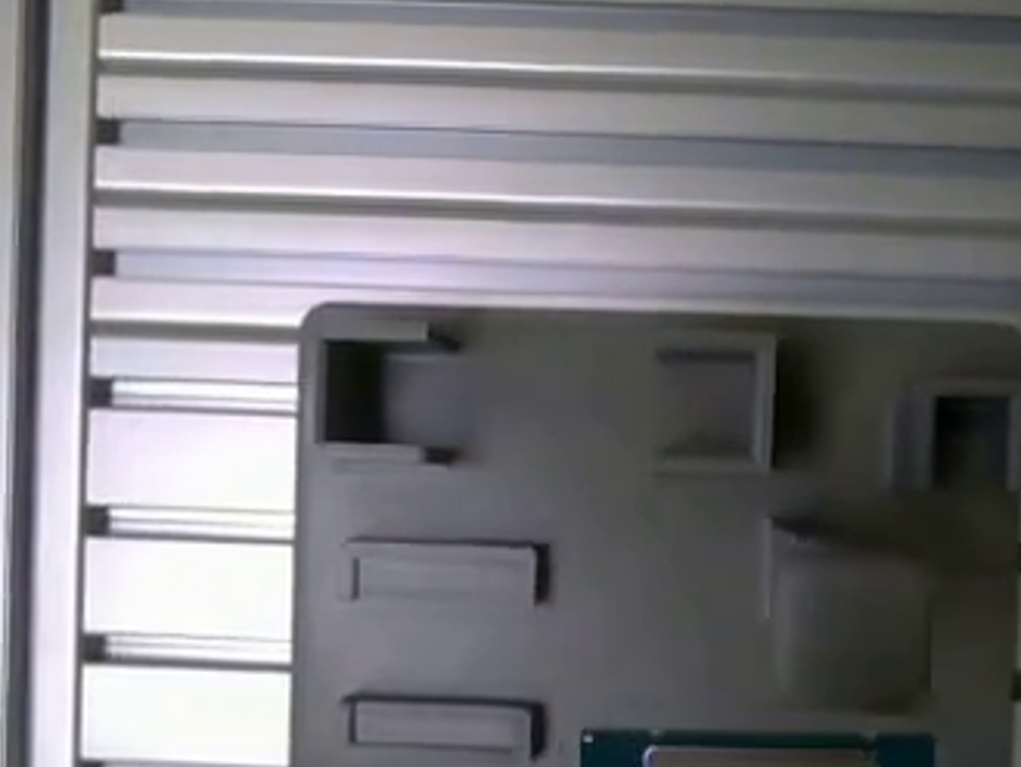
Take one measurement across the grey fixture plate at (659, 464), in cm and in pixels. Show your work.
Physical size: about 21.6 cm
Edge pixels: (297, 637), (1014, 654)
Apparent size = sqrt((1014 - 297)^2 + (654 - 637)^2) = 717 px
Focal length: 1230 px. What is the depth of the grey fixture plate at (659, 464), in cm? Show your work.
Distance from the camera = focal length * physical size / apparent size = 1230 * 21.6 / 717 = 37.1 cm
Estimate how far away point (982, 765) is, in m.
0.369
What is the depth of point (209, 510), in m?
0.377
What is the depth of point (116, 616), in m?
0.378
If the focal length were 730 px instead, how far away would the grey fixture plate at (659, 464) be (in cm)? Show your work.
Distance from the camera = focal length * physical size / apparent size = 730 * 21.6 / 717 = 22.0 cm
